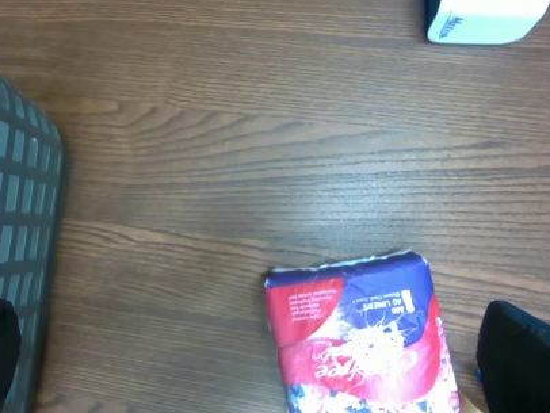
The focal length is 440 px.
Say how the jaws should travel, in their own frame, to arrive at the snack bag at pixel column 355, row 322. 89 mm to the right, 185 mm down, 184 mm forward.
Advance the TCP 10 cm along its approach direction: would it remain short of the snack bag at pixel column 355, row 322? Yes.
